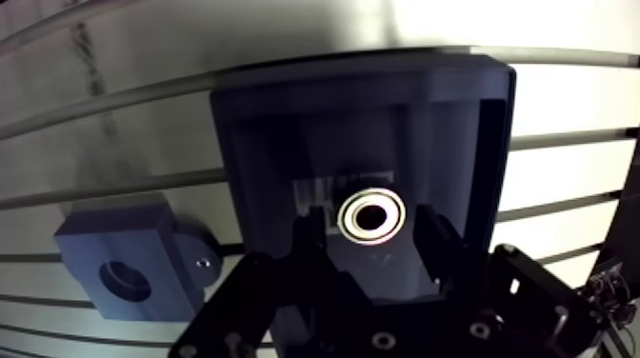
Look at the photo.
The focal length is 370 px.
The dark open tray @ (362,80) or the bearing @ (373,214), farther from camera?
bearing
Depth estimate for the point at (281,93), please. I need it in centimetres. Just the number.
13.4
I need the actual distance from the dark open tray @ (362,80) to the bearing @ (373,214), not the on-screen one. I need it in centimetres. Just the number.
7.4
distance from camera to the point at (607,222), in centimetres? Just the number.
20.9
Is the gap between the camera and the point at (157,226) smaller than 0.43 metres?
Yes.
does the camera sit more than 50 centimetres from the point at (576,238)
No.
